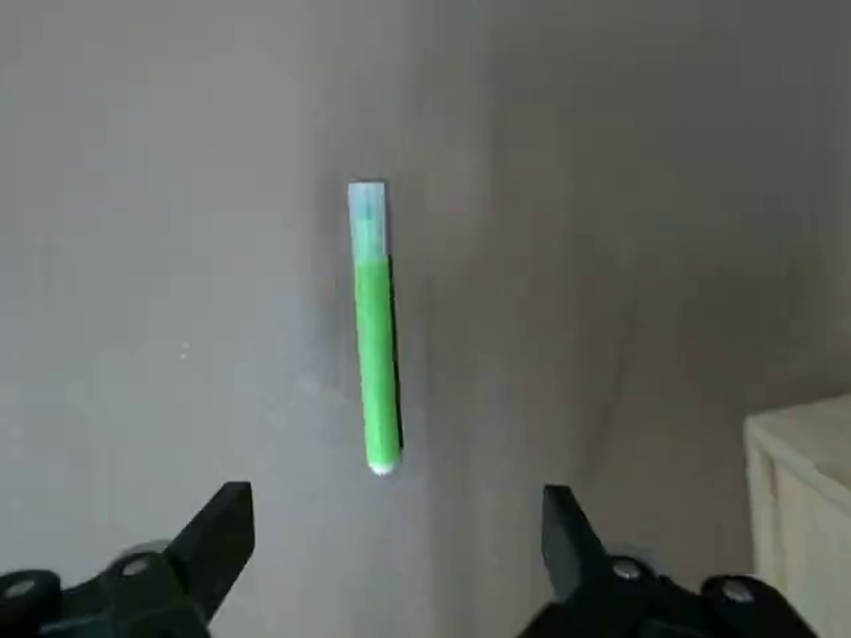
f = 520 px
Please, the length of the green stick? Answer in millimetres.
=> Around 131 mm long.
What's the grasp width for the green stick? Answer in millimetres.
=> Close to 16 mm.
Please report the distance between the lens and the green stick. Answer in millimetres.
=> I'd say 213 mm.
